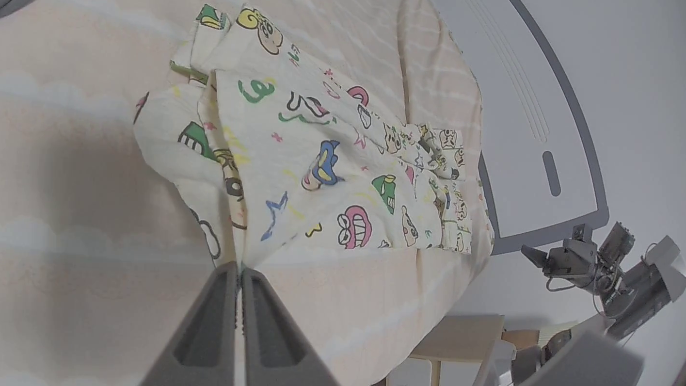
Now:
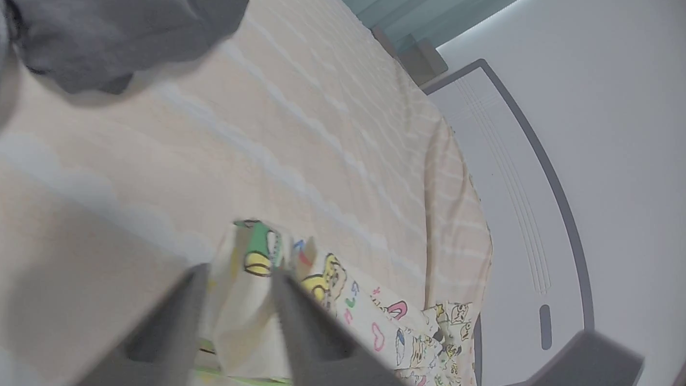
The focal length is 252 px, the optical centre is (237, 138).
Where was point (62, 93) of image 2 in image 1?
out of view
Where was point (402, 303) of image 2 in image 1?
[361, 90]
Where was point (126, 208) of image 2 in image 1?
[125, 10]
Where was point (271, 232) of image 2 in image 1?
[217, 10]
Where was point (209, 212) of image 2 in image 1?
[178, 12]
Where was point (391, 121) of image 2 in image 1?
out of view
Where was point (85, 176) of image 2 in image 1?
out of view
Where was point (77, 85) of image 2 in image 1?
out of view
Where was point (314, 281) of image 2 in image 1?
[242, 17]
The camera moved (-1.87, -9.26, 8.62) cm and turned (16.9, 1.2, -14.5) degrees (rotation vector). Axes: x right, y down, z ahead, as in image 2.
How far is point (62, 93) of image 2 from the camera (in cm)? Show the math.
Match in image 1: out of view, so can't triangulate
Estimated depth ≈ 10.4 cm
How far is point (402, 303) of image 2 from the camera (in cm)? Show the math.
Match in image 1: (361, 90)
Lens distortion: too large to triangulate
Estimated depth ≈ 17.9 cm
